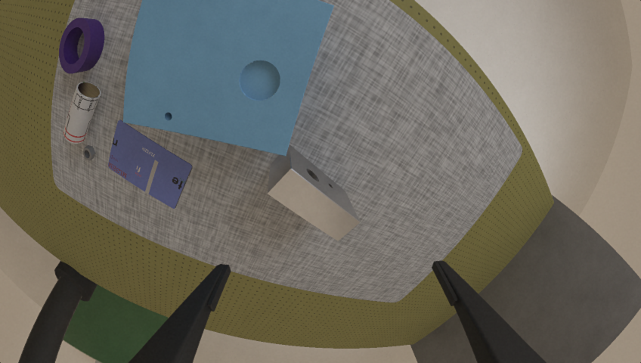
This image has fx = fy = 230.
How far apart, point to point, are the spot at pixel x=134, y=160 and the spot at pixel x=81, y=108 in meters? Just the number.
0.072

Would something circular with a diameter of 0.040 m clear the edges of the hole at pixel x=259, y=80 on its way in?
no

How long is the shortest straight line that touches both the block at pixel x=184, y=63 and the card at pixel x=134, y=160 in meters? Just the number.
0.030

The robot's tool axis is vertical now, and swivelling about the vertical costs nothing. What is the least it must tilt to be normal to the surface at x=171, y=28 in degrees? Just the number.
0

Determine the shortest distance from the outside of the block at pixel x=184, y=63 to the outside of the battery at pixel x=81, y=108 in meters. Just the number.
0.061

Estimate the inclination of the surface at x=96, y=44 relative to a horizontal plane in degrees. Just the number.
90

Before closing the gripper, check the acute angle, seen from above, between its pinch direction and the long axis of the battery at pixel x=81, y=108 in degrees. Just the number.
43

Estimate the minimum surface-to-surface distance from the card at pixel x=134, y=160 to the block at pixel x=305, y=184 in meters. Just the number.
0.068

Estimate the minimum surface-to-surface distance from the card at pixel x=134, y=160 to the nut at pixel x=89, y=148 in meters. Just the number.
0.020

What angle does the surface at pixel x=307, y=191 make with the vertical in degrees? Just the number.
90

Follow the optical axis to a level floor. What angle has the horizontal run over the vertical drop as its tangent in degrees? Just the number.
30

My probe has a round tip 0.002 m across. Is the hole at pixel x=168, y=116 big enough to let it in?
yes

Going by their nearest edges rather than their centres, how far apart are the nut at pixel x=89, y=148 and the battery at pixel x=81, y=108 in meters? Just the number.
0.009

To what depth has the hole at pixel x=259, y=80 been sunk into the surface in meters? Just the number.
0.003

